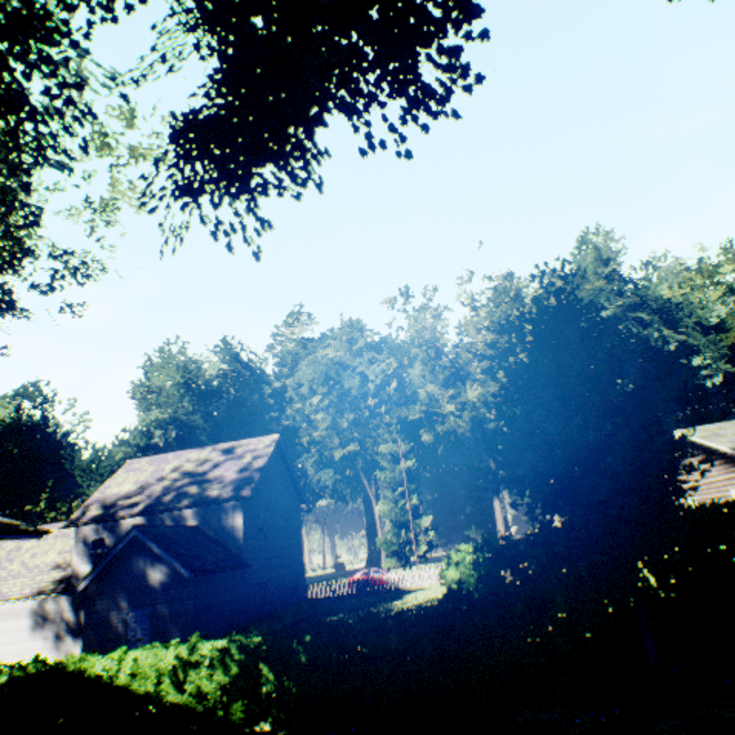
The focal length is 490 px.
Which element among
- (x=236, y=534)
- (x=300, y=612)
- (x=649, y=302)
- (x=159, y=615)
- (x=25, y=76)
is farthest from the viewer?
(x=649, y=302)

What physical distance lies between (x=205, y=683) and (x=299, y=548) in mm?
24435

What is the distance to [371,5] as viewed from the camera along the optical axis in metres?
8.93

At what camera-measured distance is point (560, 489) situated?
1049 centimetres

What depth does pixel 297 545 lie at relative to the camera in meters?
35.5

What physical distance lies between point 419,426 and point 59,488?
180 ft

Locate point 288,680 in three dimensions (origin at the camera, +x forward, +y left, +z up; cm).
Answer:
(1138, 174, -694)

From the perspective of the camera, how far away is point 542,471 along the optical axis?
1131cm

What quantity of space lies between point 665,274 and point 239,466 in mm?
59474

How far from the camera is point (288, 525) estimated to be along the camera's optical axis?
34365mm

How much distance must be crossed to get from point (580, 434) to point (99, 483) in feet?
226

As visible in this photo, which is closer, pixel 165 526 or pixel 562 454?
pixel 562 454

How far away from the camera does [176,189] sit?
29.0 ft

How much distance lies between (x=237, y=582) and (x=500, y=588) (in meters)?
18.4

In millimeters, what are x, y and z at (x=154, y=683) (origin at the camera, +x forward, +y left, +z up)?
(12326, 5058, -7520)

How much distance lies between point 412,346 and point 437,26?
28.6 m

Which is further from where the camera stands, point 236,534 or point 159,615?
point 236,534

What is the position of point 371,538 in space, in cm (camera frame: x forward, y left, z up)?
(7465, -72, -2541)

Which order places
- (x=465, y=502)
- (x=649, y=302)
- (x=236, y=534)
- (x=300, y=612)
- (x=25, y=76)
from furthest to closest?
(x=465, y=502) > (x=649, y=302) > (x=300, y=612) > (x=236, y=534) > (x=25, y=76)

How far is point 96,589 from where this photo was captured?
23.1 m

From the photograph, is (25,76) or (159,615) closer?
(25,76)

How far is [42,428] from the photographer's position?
7569 cm

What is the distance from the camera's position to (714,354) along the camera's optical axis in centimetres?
5682
